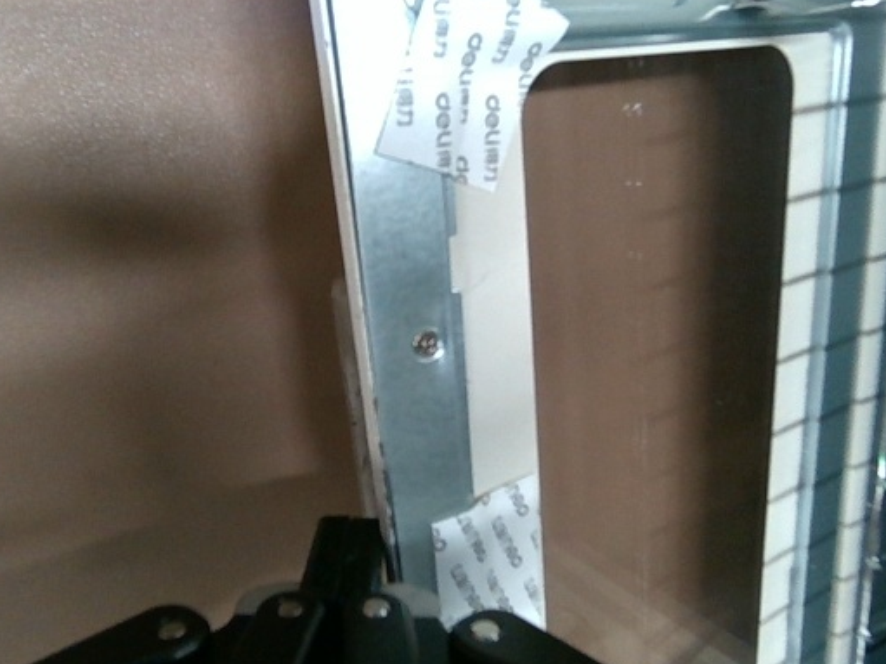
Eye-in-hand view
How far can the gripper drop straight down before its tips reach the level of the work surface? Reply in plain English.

The tool tip's height over the work surface is 1.4 inches.

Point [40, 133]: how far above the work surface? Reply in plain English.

Measured up from the work surface, point [40, 133] is at 0.0 inches.

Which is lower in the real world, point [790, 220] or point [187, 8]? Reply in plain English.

The one that's lower is point [187, 8].

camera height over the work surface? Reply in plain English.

The lens's height over the work surface is 6.5 inches.

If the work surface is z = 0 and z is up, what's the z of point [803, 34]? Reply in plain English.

Measured up from the work surface, point [803, 34] is at 1.6 inches.

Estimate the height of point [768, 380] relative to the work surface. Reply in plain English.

Point [768, 380] is 1.3 inches above the work surface.

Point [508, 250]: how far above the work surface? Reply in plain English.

Measured up from the work surface, point [508, 250] is at 2.2 inches.

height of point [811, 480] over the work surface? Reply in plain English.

Point [811, 480] is 1.6 inches above the work surface.

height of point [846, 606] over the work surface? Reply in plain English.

Point [846, 606] is 1.7 inches above the work surface.

